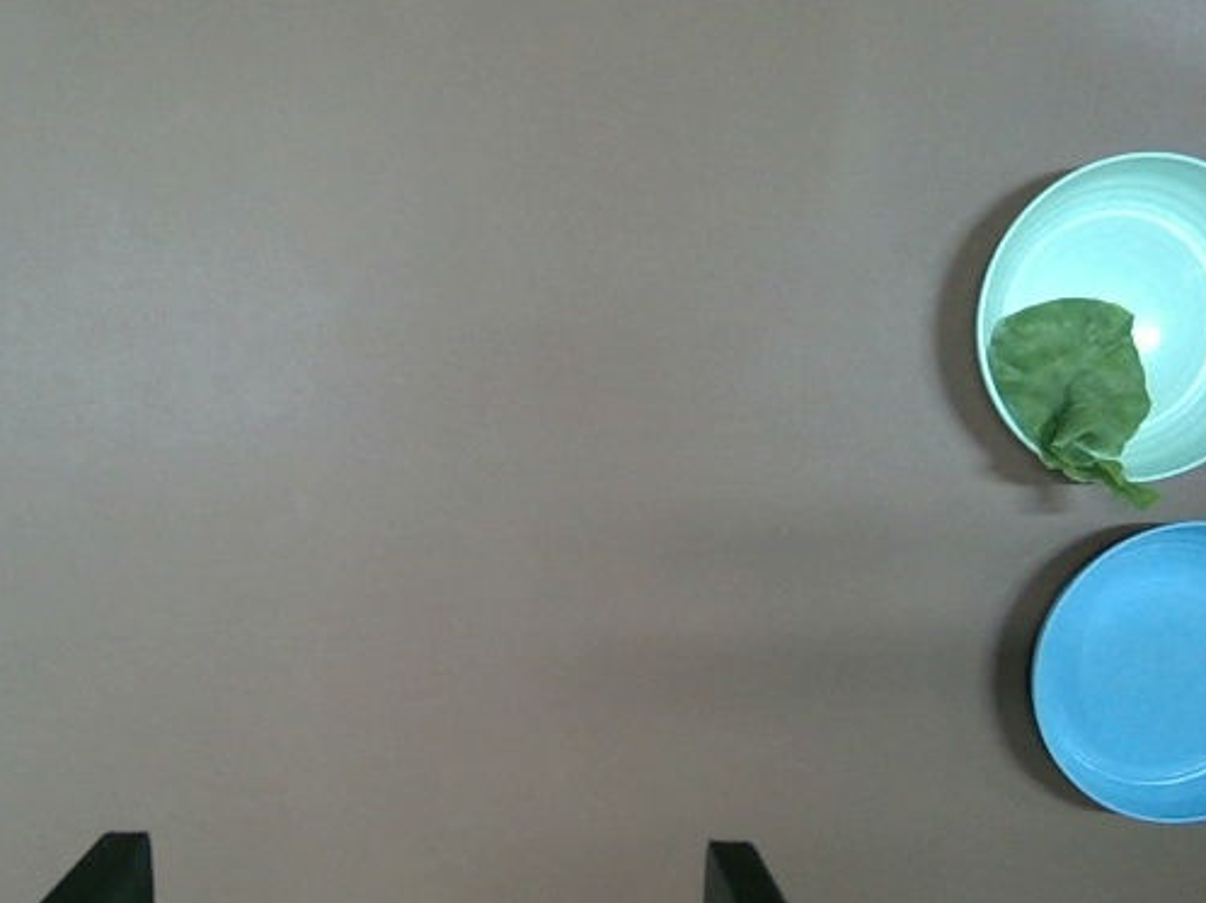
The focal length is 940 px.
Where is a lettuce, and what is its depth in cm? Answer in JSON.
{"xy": [1076, 386], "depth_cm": 58.6}
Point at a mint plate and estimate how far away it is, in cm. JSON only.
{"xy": [1185, 257], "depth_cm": 58.3}
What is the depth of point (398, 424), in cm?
59.2
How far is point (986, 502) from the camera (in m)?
0.605
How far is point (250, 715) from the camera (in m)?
0.610
